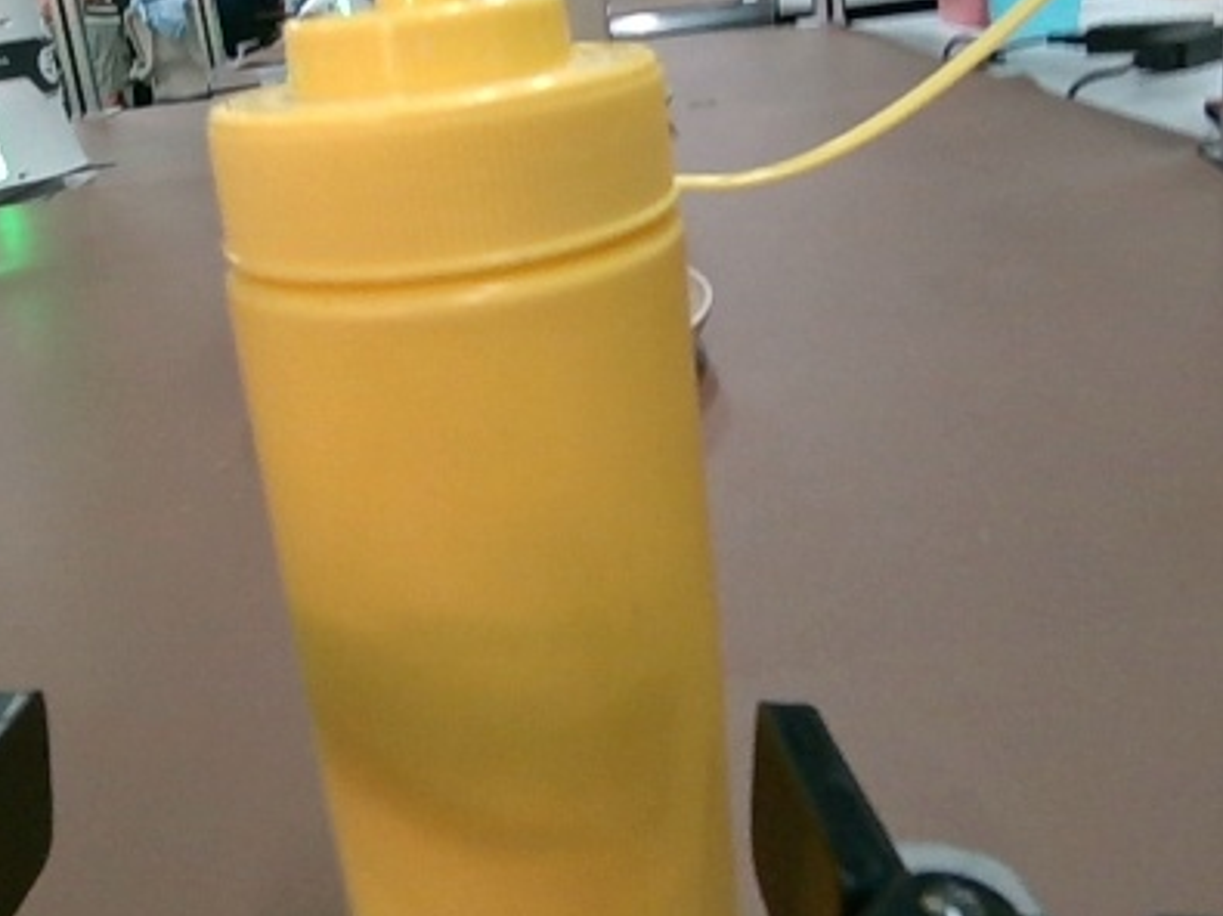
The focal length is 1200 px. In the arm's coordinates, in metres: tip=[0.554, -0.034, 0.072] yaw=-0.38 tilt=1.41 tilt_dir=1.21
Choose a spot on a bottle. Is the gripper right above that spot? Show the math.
Bottle: at (469, 475)
Going straight down, the gripper lands at: (411, 725)
Error right in the picture ≈ 0.015 m
Error up in the picture ≈ -0.012 m, after correcting for the viewing angle (in raw pixels, the point is above the landing spot)
Picture right, in the arm's axes = (cos(yaw), sin(yaw)) = (cos(-0.38), sin(-0.38)) = (0.929, -0.371)
Picture up, in the arm's axes = (-sin(yaw), cos(yaw)) = (0.371, 0.929)
Move = error right × picture right + error up × picture up = 0.015 × (0.929, -0.371) + (-0.012) × (0.371, 0.929) = (0.009, -0.017) m
Goal = tip + move = (0.554, -0.034) + (0.009, -0.017) = (0.563, -0.051) m
Length of the move = √(0.009² + (-0.017)²) = 0.019 m
Lined up (within 0.02 m)? 0.019 < 0.02, so yes
